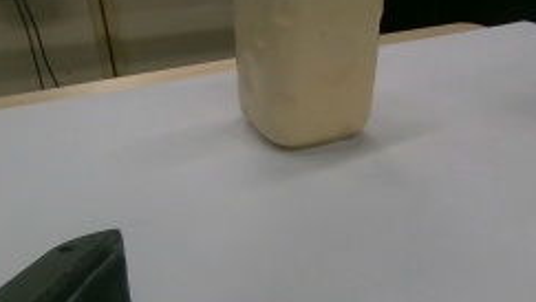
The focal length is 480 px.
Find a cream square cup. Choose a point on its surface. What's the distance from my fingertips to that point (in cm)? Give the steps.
Where the fingertips would meet: at (343, 247), depth ≈ 11.4 cm
Cream square cup: at (307, 18), depth ≈ 28.0 cm
Forward = object depth - fingertip depth = 28.0 - 11.4 = 16.6 cm
Right of the fingertips ≈ -0.7 cm
Down from the fingertips ≈ -12.3 cm
Total distance = √(forward² + right² + down²) = √(16.6² + (-0.7)² + (-12.3)²) = 20.7 cm
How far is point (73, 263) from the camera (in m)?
0.074
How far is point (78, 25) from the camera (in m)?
1.325
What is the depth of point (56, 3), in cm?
126.4
